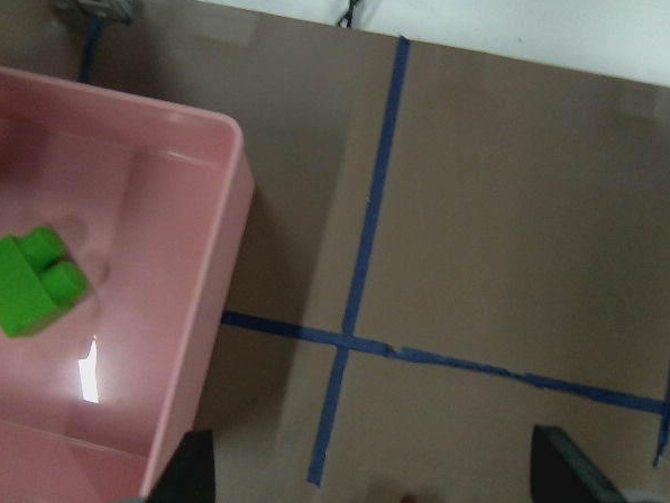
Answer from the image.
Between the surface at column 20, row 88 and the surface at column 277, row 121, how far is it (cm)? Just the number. 16.8
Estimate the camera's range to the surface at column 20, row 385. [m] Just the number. 0.381
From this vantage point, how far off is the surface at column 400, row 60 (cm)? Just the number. 39.9
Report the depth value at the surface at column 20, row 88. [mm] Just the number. 315
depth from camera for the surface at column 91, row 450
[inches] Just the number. 14.6
